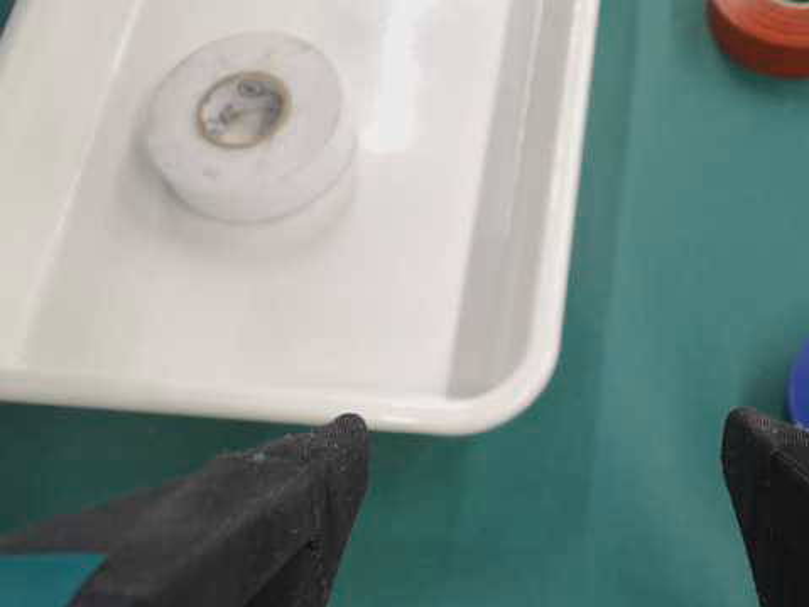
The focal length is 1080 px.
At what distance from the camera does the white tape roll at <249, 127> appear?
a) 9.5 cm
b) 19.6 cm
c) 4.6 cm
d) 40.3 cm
d) 40.3 cm
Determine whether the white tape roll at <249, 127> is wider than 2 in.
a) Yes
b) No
a) Yes
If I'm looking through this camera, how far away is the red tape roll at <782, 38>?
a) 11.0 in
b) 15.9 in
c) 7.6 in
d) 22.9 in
b) 15.9 in
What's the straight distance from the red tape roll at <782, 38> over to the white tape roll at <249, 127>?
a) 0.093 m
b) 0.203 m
b) 0.203 m
